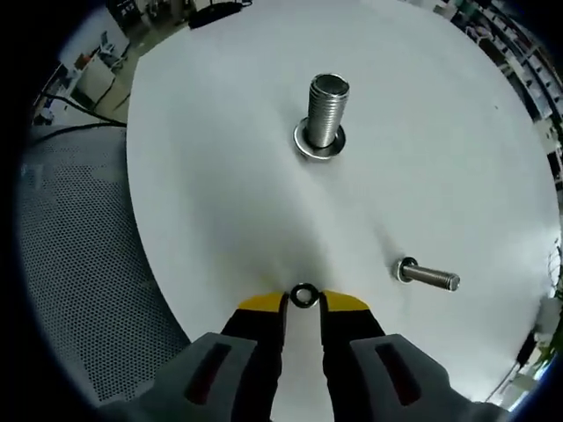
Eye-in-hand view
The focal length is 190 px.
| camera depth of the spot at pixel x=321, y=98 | 8cm |
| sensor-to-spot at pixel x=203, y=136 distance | 14cm |
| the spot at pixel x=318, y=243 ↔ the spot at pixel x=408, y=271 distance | 7cm |
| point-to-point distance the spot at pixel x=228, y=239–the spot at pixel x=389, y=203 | 13cm |
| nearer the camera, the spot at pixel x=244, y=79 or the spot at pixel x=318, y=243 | the spot at pixel x=318, y=243 |
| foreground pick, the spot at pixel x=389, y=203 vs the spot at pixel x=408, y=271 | the spot at pixel x=408, y=271 |
